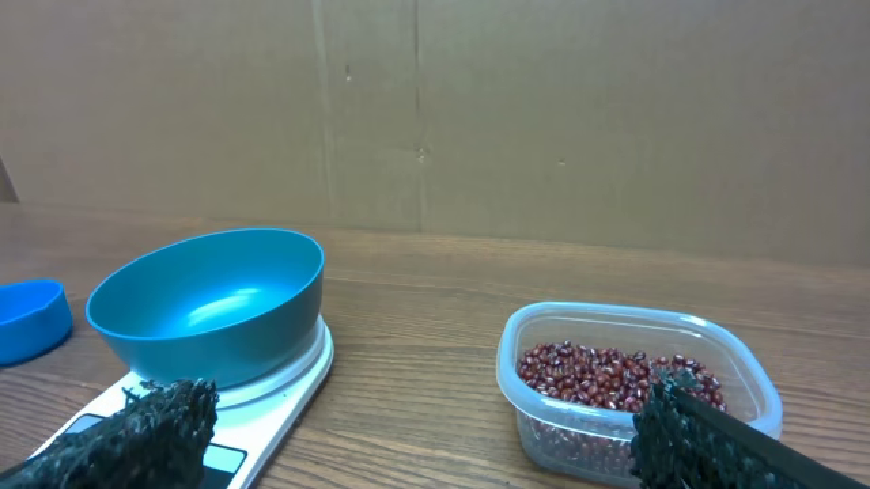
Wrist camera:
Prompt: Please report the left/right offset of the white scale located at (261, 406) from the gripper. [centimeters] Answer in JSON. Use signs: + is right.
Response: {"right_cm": -12.5}

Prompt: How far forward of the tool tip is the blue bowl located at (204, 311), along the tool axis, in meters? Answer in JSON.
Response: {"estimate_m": 0.261}

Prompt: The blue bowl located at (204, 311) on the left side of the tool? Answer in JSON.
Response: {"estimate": true}

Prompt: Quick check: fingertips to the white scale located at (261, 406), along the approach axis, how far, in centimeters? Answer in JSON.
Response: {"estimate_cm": 16.8}

